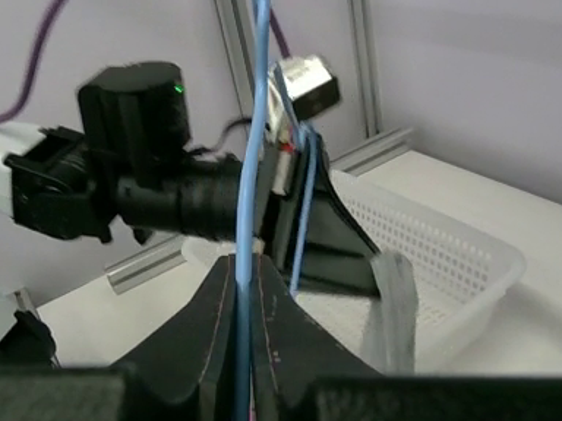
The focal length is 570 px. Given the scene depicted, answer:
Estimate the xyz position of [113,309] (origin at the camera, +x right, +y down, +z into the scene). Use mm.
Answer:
(-245, 144, 822)

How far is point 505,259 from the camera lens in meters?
0.622

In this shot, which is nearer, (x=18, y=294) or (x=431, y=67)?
(x=18, y=294)

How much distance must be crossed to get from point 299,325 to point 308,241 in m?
0.271

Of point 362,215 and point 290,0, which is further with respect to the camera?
point 290,0

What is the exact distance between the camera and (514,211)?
85.6 centimetres

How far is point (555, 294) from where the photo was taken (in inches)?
27.43

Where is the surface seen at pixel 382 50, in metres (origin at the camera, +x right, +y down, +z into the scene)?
(0.189, -0.301, 1.078)

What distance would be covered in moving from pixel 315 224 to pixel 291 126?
6.7 cm

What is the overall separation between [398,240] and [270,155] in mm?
416

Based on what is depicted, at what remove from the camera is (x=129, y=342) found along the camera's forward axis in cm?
75.2

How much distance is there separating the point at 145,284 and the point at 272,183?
1.800ft

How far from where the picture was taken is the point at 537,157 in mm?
889

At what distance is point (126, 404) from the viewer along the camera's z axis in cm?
3.7

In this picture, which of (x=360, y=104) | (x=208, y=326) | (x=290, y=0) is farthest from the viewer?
(x=360, y=104)

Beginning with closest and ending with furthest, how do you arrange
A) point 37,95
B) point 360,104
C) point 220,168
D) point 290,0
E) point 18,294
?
point 220,168 < point 37,95 < point 18,294 < point 290,0 < point 360,104

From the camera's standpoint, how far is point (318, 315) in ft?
2.387

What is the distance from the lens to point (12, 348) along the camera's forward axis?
22.12 inches

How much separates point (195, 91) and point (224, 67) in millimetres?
64

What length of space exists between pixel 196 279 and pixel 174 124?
1.662ft

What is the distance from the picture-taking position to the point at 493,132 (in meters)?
0.938

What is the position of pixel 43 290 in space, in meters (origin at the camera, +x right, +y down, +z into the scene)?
(-0.391, 0.131, 0.916)
